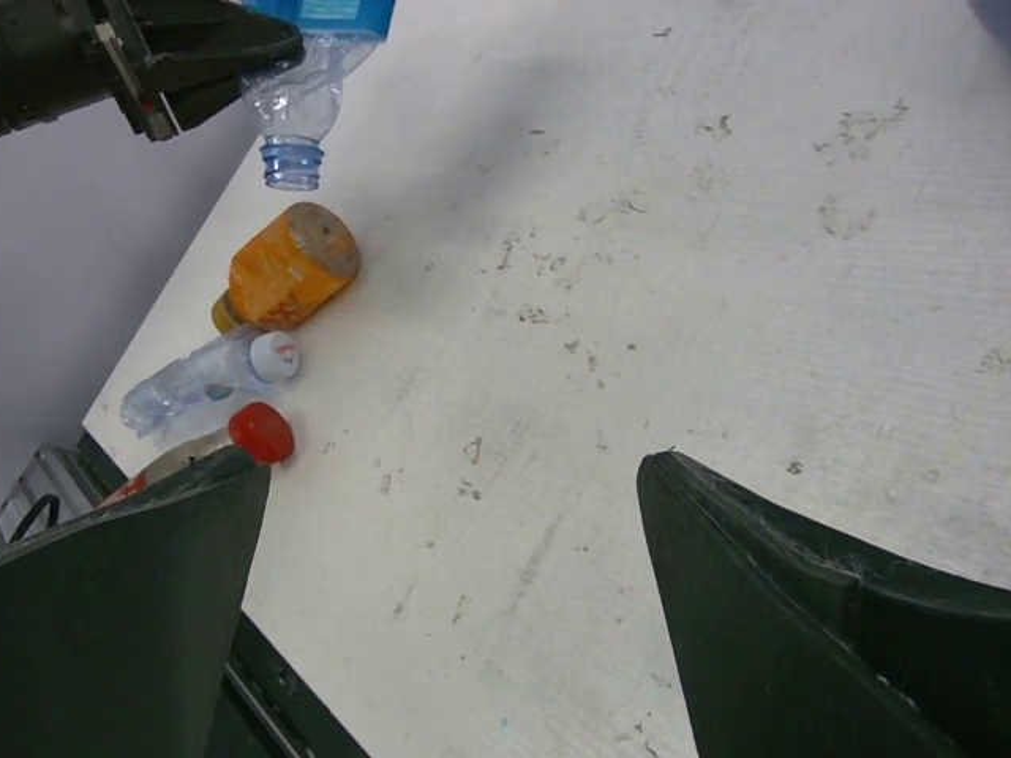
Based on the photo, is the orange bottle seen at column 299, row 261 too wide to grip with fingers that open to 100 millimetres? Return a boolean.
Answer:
False
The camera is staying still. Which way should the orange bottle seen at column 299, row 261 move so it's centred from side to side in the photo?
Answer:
Right
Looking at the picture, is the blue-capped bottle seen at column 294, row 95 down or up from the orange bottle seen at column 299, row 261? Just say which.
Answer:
Up
